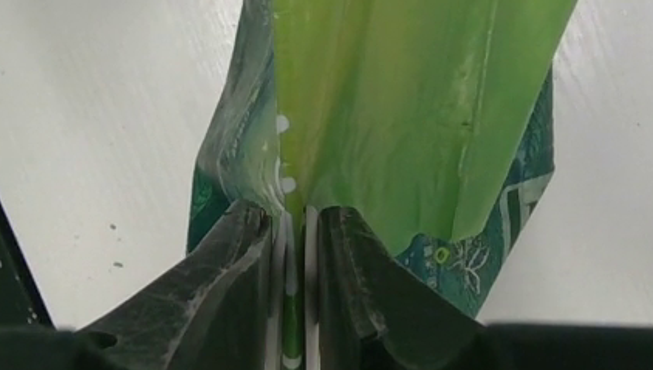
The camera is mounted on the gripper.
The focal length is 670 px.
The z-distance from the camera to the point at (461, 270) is 7.2 in.
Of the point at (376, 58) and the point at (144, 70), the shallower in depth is the point at (376, 58).
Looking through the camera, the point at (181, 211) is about 13.9 in away.
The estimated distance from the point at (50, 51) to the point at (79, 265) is 4.7 in.
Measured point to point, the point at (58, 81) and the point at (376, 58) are 10.5 in apart.
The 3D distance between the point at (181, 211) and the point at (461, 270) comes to 8.0 in.
